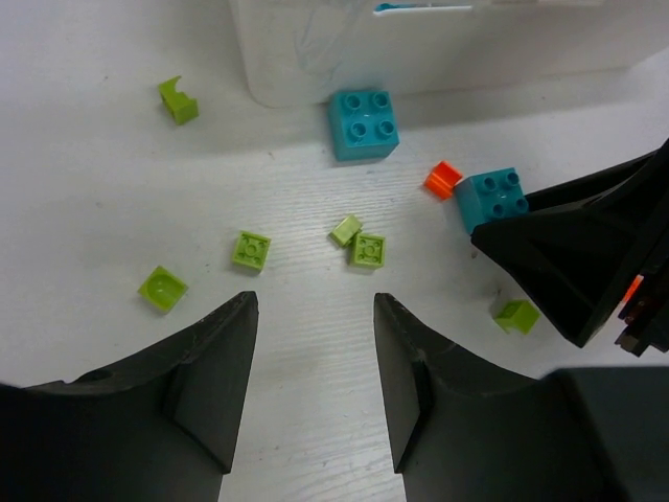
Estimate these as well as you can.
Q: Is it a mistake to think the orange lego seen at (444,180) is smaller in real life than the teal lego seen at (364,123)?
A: No
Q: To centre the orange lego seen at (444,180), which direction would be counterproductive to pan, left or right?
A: Left
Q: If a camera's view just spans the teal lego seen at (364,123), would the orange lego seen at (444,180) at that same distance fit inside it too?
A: Yes
